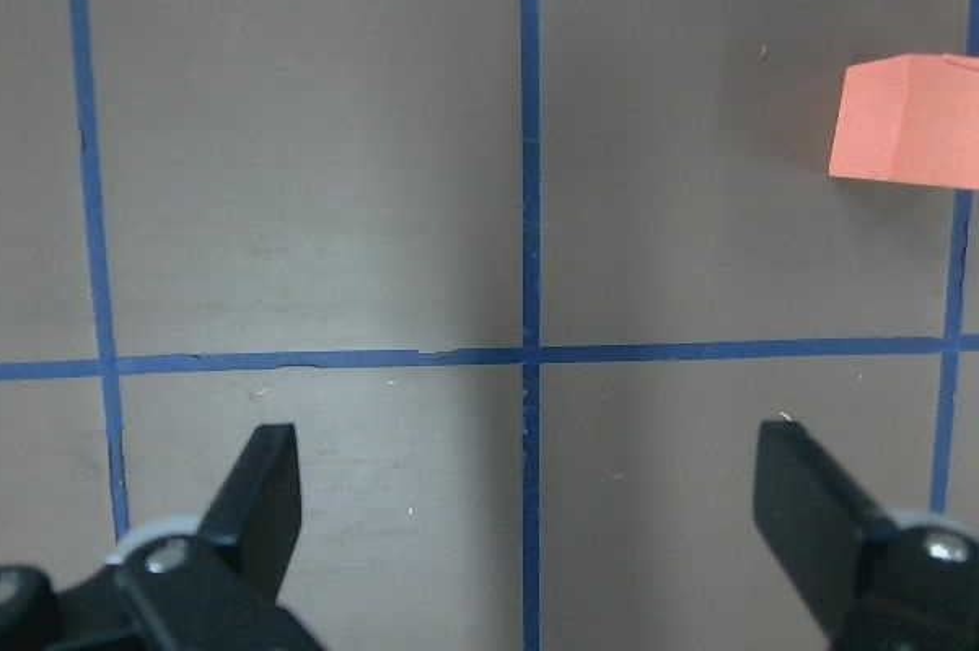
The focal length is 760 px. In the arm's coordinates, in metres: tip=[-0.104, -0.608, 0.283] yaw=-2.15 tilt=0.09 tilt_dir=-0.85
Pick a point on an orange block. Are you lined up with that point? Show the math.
Orange block: at (908, 117)
Where the gripper would land: (491, 268)
Offset right in the image: about 0.197 m
Offset up in the image: about 0.077 m
Image right, in the arm's axes = (cos(yaw), sin(yaw)) = (cos(-2.15), sin(-2.15)) = (-0.547, -0.837)
Image up, in the arm's axes = (-sin(yaw), cos(yaw)) = (0.837, -0.547)
Move = offset right * image right + offset up * image up = 0.197 * (-0.547, -0.837) + 0.077 * (0.837, -0.547) = (-0.043, -0.207) m
New position = tip + move = (-0.104, -0.608) + (-0.043, -0.207) = (-0.147, -0.815) m
Distance to move = sqrt((-0.043)^2 + (-0.207)^2) = 0.211 m
Lined up (within 0.02 m)? 0.211 >= 0.02, so no
